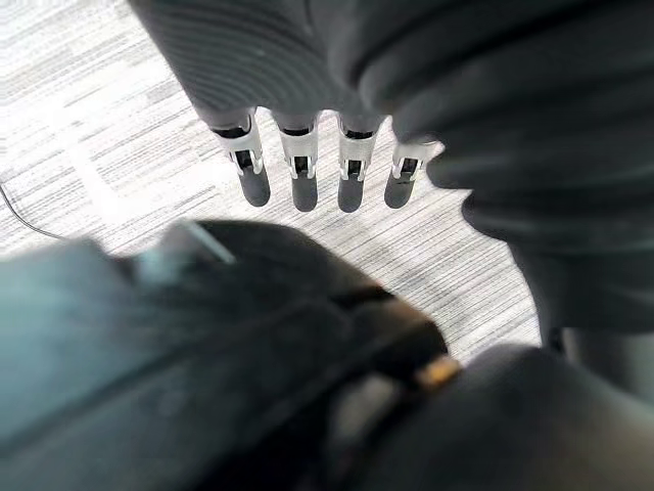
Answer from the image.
(1) i need the depth for point (17, 157)
Solution: 0.620 metres
(2) Which object, point (358, 86) or point (634, 425), has more distance to the camera?
Solution: point (358, 86)
(3) whats closer to the camera the carpet at (83, 154) or point (357, 148)
Solution: point (357, 148)
(4) Point (225, 410) closer than point (148, 234)? (Y/N)
Solution: Y
(5) What's the camera's distance to point (316, 380)?
Solution: 0.070 metres
